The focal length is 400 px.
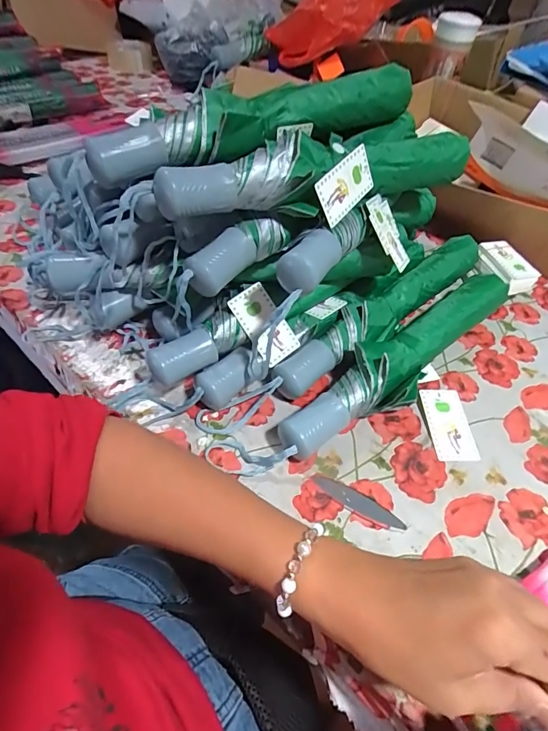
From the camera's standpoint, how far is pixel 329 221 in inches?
14.09

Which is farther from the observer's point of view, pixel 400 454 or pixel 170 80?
pixel 170 80

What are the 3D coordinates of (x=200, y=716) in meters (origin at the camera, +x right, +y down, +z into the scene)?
(-0.047, 0.222, 0.256)

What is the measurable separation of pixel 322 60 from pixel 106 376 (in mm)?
789

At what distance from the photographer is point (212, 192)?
315 mm

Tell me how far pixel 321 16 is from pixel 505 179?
1.637 ft

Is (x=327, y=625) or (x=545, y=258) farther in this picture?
(x=545, y=258)

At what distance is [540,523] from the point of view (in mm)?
335

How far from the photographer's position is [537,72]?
63.1cm

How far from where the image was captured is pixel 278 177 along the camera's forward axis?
33.5 centimetres

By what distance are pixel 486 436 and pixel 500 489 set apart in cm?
5.4

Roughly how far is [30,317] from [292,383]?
289 millimetres

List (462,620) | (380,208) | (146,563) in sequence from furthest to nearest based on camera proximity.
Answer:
(146,563) > (380,208) > (462,620)

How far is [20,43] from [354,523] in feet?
3.036

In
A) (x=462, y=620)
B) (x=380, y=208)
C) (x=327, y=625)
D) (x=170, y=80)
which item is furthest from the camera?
(x=170, y=80)

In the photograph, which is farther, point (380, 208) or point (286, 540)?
point (380, 208)

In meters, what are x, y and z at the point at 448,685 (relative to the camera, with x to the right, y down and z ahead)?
(0.085, 0.157, 0.198)

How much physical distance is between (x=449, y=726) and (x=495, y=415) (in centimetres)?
26.0

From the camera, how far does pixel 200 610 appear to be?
15.69 inches

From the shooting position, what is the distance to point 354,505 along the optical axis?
333mm

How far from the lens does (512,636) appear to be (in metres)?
0.188

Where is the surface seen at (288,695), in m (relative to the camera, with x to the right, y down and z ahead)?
(0.013, 0.284, 0.348)

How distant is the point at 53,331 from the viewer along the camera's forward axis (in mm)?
418
